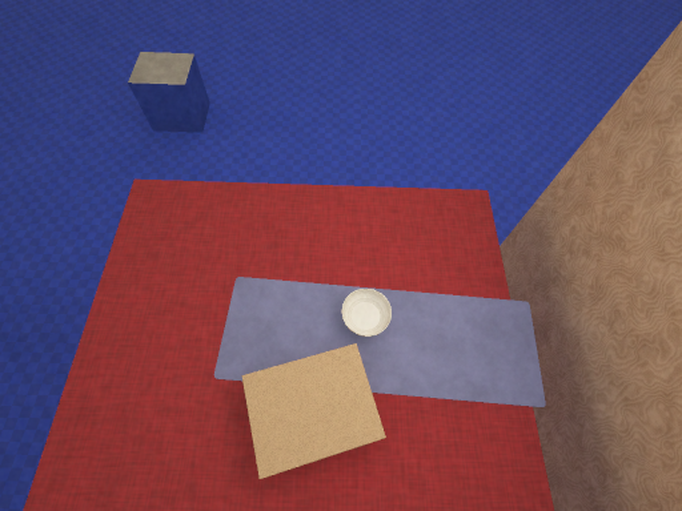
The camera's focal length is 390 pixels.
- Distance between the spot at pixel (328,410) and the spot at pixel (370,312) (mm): 243
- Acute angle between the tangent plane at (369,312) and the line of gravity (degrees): 89
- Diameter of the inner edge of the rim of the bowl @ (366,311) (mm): 107
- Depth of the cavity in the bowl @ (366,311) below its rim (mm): 28
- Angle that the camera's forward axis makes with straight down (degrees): 28
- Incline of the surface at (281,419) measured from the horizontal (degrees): 0
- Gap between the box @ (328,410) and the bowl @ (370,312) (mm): 29
